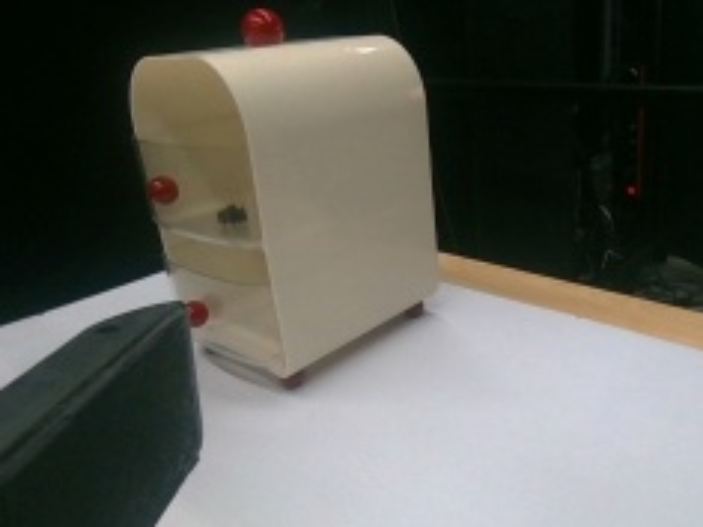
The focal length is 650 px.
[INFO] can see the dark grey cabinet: No.
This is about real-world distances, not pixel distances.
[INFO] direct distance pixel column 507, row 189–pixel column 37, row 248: 1095 millimetres.
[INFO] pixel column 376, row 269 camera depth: 458 millimetres.
